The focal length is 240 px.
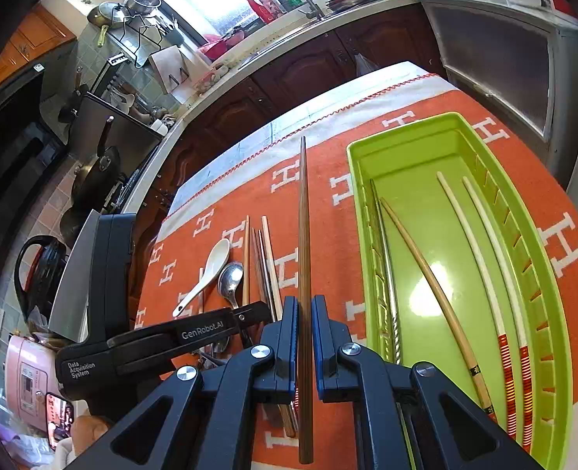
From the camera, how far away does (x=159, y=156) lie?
71.2 centimetres

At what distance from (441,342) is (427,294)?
0.124 feet

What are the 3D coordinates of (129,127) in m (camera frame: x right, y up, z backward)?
(-0.673, 0.456, -0.761)

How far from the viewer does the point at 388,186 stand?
0.710ft

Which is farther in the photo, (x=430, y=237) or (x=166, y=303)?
(x=166, y=303)

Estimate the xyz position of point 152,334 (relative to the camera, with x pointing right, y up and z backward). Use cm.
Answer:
(-7.0, -4.8, -9.8)

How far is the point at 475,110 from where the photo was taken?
197 millimetres

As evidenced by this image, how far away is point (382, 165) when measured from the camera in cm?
21.8

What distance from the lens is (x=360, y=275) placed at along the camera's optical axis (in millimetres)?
189

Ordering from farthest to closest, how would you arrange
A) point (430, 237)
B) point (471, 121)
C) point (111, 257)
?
point (471, 121) → point (430, 237) → point (111, 257)

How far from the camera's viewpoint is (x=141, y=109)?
3.026ft

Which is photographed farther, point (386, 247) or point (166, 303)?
point (166, 303)

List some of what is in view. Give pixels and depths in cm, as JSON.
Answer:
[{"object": "brown chopstick", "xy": [303, 232], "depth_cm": 15.1}, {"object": "green tray", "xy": [361, 212], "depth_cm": 16.4}]

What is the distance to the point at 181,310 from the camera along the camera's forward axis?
261 millimetres

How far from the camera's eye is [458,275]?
0.14 meters

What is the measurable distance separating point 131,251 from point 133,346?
0.06 meters

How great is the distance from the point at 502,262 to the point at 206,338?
0.655 feet

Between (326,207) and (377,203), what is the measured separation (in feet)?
0.19
